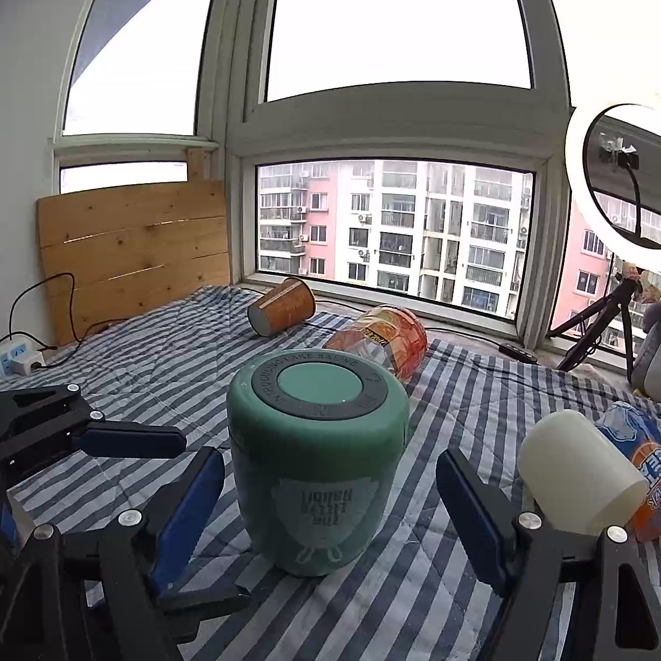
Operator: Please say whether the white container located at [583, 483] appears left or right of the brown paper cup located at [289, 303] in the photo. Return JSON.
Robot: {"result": "right"}
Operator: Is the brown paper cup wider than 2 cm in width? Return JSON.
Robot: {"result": true}
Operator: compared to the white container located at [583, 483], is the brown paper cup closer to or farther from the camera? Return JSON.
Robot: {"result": "farther"}
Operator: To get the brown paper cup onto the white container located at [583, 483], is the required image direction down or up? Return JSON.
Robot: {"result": "down"}
